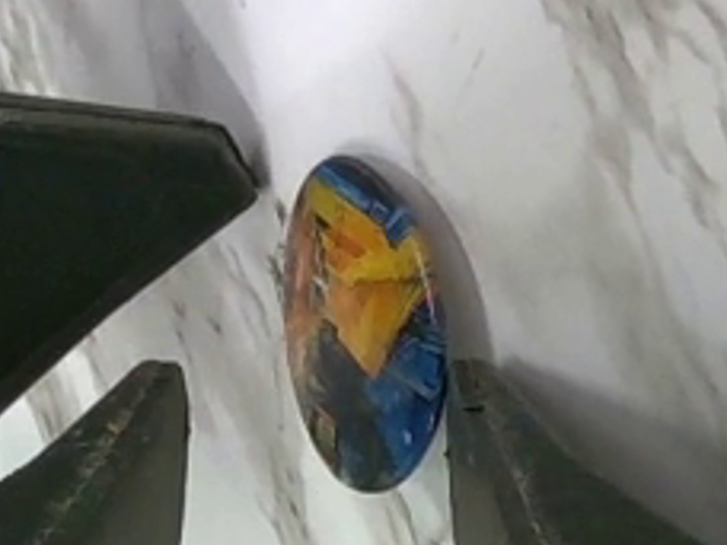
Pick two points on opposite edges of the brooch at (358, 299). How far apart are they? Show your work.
Actual size ~ 4.3 cm
Endpoints: (338, 154), (386, 489)
Size in pixels = sqrt((386 - 338)**2 + (489 - 154)**2) = 338 px
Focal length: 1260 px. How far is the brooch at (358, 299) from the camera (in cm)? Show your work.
Distance from the camera = focal length * actual size / size in pixels = 1260 * 4.3 / 338 = 16.0 cm
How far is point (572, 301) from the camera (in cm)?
13.5
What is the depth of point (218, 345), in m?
0.213
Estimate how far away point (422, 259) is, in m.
0.152
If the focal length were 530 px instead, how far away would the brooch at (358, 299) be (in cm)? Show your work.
Distance from the camera = focal length * actual size / size in pixels = 530 * 4.3 / 338 = 6.7 cm
